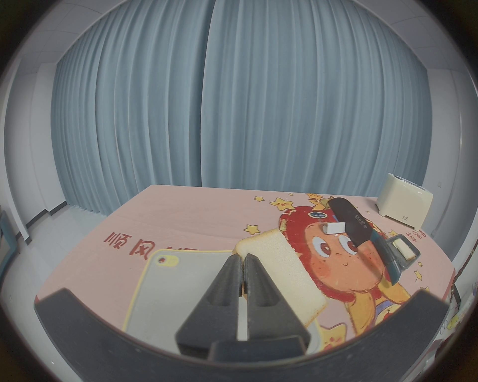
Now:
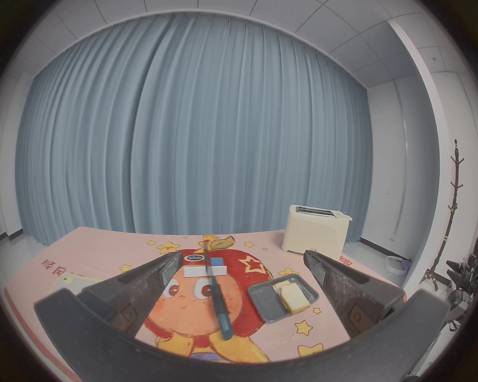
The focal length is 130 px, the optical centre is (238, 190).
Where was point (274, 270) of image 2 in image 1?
[385, 230]
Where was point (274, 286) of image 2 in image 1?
[393, 243]
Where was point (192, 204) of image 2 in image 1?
[266, 163]
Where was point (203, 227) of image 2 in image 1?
[274, 188]
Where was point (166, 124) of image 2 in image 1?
[239, 76]
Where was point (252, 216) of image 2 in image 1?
[323, 182]
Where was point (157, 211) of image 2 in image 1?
[228, 169]
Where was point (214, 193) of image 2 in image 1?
[290, 154]
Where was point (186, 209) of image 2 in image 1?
[259, 168]
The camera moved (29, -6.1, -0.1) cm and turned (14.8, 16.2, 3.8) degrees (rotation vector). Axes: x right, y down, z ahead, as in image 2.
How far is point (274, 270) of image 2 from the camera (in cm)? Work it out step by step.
In image 1: (385, 230)
Lens distortion: too large to triangulate
Depth: about 35.1 cm
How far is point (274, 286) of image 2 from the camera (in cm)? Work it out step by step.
In image 1: (393, 243)
Lens distortion: too large to triangulate
Depth: about 27.7 cm
